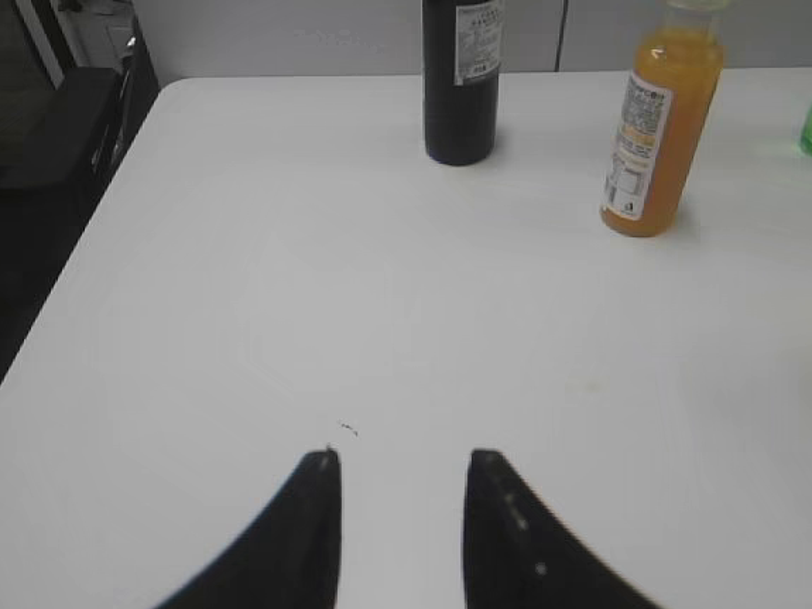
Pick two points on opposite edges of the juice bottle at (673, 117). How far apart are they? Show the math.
Physical size ≈ 5.2 cm
Opposite edges: (623, 101), (704, 127)
Apparent size = √((704 − 623)² + (127 − 101)²) = 85 px
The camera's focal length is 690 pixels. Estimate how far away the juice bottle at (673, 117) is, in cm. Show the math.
Depth = focal length × physical size ÷ apparent size = 690 × 5.2 ÷ 85 = 42.2 cm
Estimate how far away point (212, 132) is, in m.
0.635
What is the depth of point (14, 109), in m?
1.748
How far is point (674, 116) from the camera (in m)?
0.428
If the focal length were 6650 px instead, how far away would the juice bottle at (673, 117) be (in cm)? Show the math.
Depth = focal length × physical size ÷ apparent size = 6650 × 5.2 ÷ 85 = 406.8 cm
